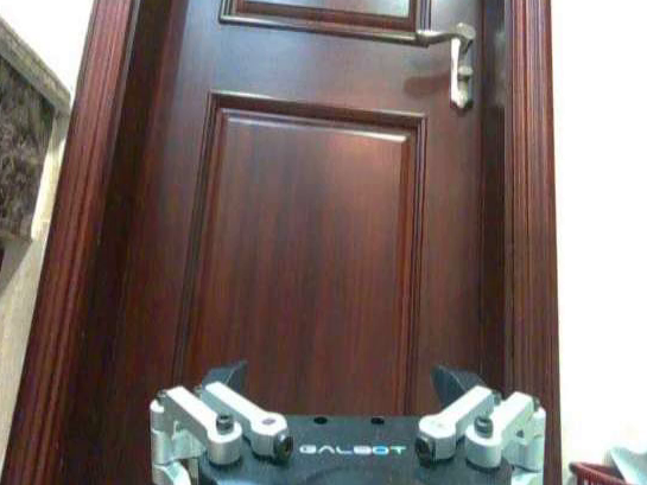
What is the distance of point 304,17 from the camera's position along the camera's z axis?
2.750ft

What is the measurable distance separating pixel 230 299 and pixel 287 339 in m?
0.124

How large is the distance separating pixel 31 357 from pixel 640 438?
0.946 meters

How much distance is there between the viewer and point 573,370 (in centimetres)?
61.3

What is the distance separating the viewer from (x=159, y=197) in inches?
30.17

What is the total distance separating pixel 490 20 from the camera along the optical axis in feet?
2.594

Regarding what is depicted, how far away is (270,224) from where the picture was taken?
76.4 cm

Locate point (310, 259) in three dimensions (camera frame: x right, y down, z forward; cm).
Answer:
(-2.5, 2.4, 75.3)

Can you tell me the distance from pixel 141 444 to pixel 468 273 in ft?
2.134

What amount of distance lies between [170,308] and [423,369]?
483 millimetres

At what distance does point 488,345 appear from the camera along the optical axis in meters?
0.678

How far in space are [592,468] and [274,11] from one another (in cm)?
85.1

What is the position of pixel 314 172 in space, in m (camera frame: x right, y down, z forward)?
(-0.018, -0.106, 0.781)

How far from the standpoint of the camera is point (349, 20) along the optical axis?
0.837 meters

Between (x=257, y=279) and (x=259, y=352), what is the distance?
10.5cm

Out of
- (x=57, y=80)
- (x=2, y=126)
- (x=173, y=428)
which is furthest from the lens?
(x=57, y=80)

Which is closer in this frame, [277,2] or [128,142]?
[128,142]

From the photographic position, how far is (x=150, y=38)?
76.8 cm

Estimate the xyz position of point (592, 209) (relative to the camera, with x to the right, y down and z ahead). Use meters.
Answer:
(0.460, -0.043, 0.658)

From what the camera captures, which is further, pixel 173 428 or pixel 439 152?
pixel 439 152

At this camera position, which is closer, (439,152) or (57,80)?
(57,80)

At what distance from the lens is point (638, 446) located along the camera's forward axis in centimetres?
59.1

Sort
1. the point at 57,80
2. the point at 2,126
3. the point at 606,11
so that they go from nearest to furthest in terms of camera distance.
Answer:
the point at 2,126
the point at 57,80
the point at 606,11
